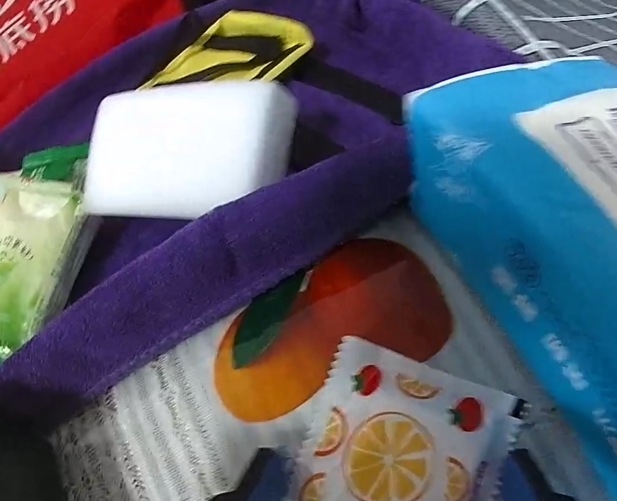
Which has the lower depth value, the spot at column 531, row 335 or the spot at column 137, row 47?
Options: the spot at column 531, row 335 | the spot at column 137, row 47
the spot at column 531, row 335
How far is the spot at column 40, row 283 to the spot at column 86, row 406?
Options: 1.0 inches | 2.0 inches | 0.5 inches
2.0 inches
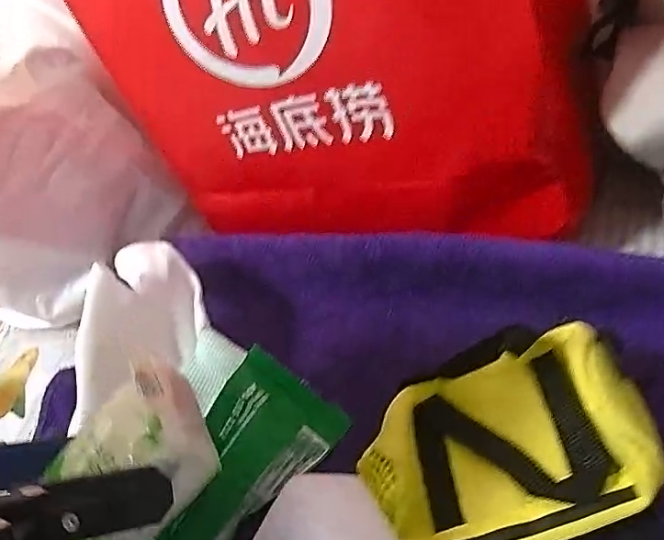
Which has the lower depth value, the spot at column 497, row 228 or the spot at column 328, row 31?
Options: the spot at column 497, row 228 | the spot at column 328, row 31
the spot at column 328, row 31
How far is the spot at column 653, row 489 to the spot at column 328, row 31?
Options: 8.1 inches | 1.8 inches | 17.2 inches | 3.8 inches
8.1 inches
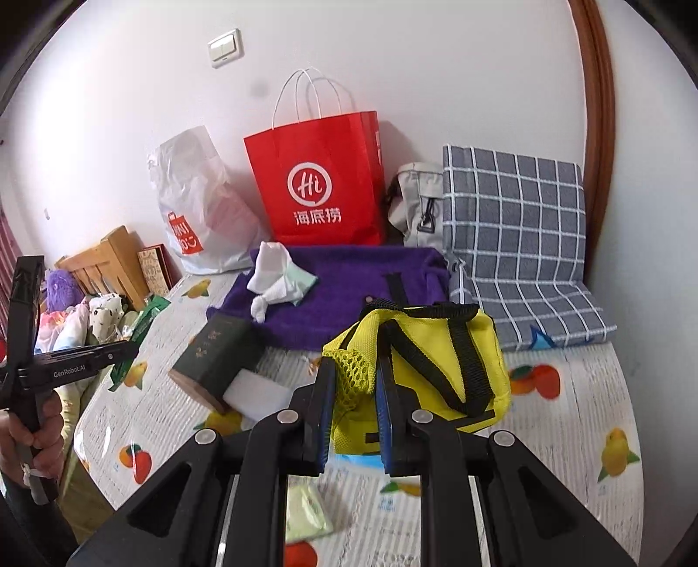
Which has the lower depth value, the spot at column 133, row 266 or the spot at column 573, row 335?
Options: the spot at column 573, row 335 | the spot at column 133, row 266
the spot at column 573, row 335
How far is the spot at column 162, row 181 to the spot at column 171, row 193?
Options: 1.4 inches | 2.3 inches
1.4 inches
